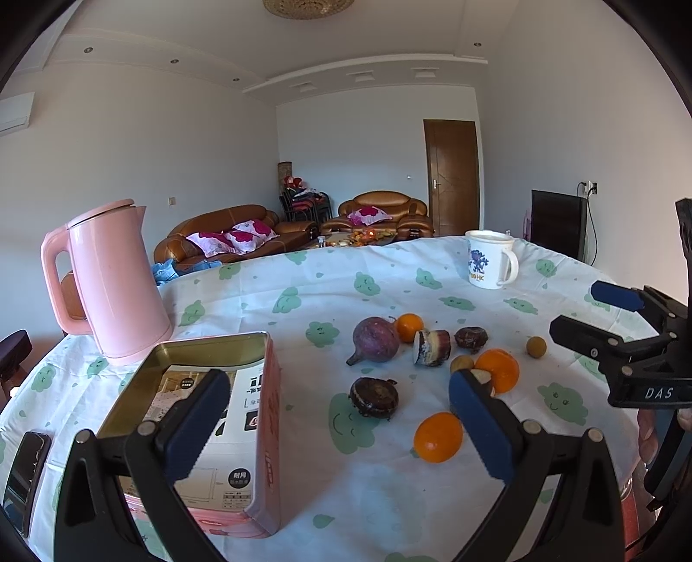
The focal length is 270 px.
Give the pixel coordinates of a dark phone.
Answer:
[24, 464]

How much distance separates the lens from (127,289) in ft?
0.941

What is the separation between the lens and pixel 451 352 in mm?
281

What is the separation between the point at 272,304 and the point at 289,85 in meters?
4.348

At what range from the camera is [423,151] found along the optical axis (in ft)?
12.092

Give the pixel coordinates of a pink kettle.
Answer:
(110, 277)

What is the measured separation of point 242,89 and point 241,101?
0.235 metres

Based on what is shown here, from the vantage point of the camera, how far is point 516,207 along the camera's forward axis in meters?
2.534

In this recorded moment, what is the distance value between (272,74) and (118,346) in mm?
4194

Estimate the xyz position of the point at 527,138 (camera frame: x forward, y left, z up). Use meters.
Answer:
(1.875, -1.976, 1.652)

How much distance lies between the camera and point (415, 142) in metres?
3.655

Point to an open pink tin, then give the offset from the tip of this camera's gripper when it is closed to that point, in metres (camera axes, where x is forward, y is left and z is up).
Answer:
(241,432), offset (0.067, 0.084, -0.084)

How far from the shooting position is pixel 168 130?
2.081 meters

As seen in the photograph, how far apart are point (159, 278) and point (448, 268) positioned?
136.9 cm

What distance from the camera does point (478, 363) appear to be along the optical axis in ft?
0.712

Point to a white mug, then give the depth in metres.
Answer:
(491,258), 0.411 metres

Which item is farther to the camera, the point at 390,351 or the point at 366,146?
the point at 366,146

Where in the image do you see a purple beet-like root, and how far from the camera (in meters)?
(376, 344), 0.261 meters

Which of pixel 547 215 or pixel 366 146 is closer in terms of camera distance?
pixel 547 215

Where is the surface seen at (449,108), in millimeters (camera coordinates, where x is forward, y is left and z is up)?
(3247, -1806, 3069)

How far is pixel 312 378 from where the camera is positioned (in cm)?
26.6

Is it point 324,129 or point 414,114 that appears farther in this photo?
point 324,129
